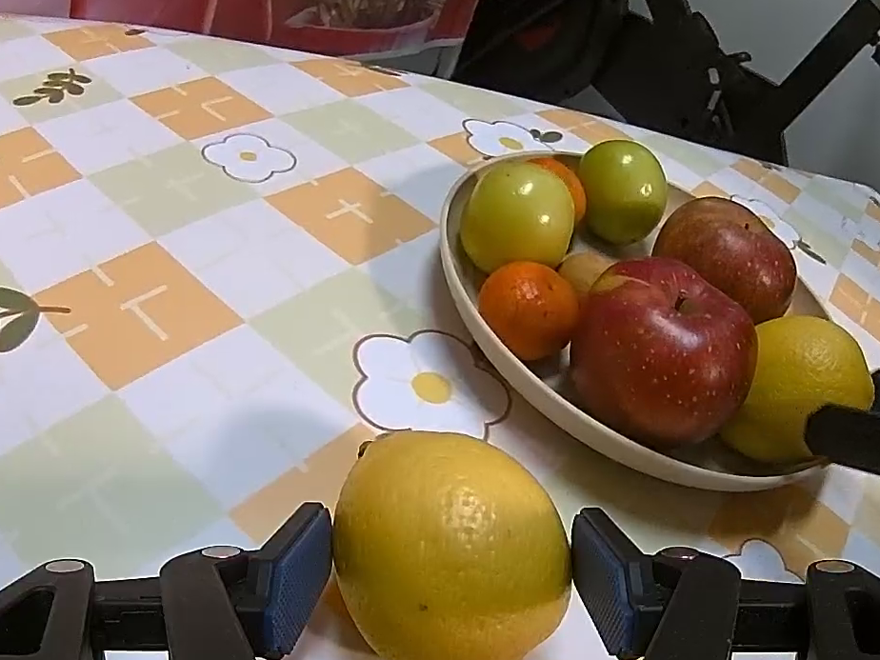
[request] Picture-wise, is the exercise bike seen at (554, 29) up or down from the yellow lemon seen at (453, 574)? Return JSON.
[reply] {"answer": "up"}
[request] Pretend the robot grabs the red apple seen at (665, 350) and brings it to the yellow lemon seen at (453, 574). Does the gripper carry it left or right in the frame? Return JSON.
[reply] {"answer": "left"}
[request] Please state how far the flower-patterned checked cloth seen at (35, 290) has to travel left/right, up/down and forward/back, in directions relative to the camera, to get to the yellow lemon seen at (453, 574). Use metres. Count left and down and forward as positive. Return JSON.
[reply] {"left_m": -0.146, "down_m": 0.065, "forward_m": -0.086}
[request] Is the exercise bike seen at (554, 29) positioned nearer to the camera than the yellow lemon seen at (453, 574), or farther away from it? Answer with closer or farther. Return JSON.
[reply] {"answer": "farther"}
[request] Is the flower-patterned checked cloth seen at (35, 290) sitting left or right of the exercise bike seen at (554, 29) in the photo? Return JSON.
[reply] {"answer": "left"}
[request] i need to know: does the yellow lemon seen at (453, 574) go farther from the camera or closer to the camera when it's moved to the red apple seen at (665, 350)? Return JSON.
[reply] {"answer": "farther"}
